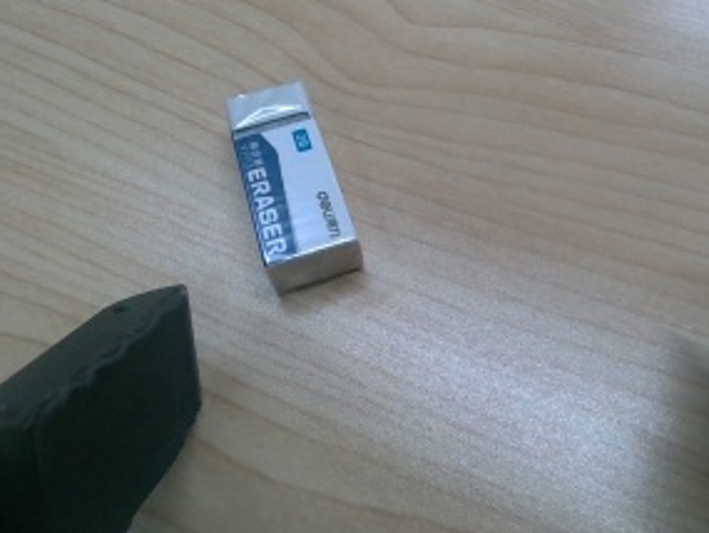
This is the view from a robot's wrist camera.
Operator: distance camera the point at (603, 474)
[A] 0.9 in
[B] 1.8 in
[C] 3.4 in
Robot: [C]
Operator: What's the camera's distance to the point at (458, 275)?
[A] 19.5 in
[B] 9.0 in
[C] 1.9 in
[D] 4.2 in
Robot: [D]
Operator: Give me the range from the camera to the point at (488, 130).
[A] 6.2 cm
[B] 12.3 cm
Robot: [B]
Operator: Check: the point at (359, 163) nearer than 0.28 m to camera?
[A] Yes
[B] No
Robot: [A]
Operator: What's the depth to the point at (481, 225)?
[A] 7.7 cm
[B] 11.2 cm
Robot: [B]
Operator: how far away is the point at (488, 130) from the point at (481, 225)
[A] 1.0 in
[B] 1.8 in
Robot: [A]
